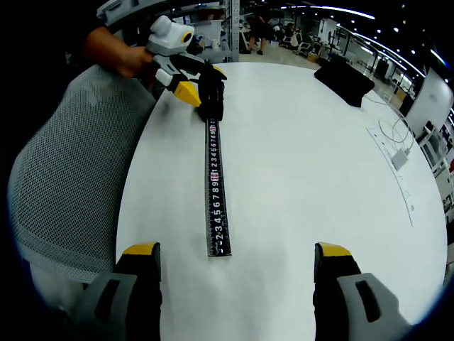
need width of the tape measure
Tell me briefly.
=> Maybe 2.2 cm.
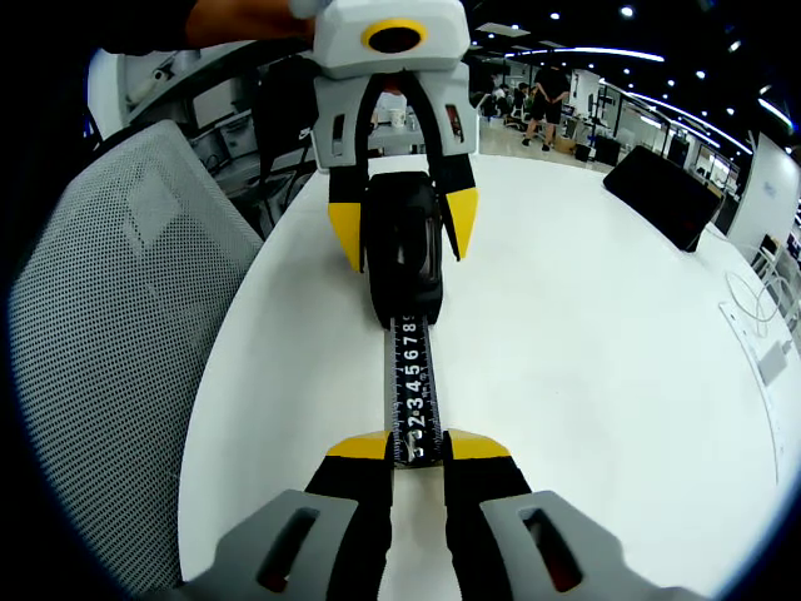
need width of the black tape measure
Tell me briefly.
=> Maybe 2.1 cm.
